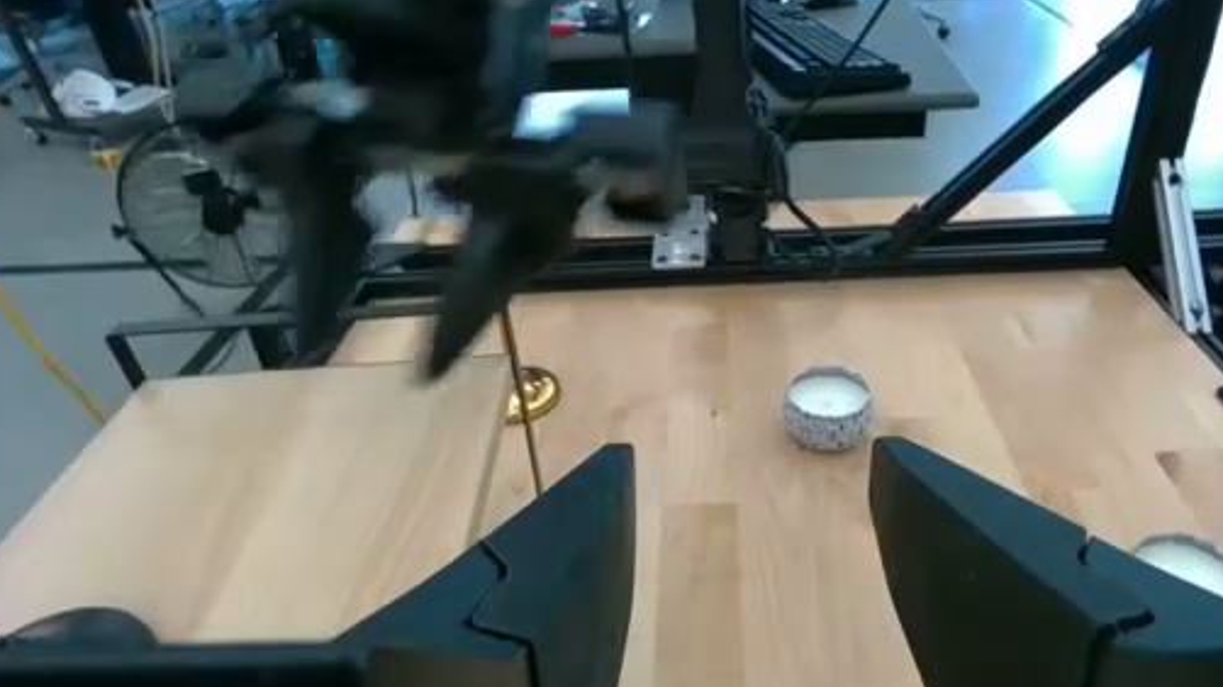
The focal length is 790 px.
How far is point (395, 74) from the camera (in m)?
0.265
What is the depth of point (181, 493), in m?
0.336
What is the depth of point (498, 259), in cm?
26.1
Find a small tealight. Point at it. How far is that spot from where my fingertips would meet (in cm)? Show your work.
Where the fingertips would meet: pixel (747, 467), depth ≈ 11.0 cm
Small tealight: pixel (827, 393), depth ≈ 55.2 cm
Ahead = object depth - fingertip depth = 55.2 - 11.0 = 44.2 cm
Right of the fingertips ≈ 9.6 cm
Down from the fingertips ≈ 2.5 cm
Straight-line distance = sqrt(ahead^2 + right^2 + down^2) = sqrt(44.2^2 + 9.6^2 + 2.5^2) = 45.3 cm
